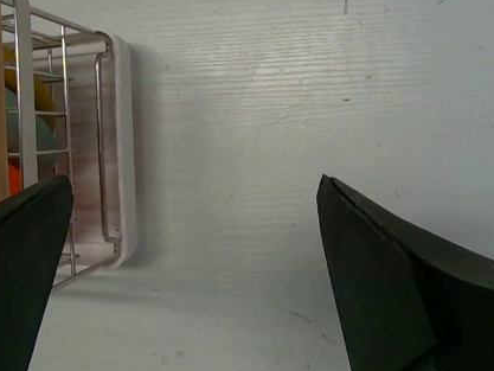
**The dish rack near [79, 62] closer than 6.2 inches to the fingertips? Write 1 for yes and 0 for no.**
0

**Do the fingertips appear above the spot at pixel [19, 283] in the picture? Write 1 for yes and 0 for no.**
1

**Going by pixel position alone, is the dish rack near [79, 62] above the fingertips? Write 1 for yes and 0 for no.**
1

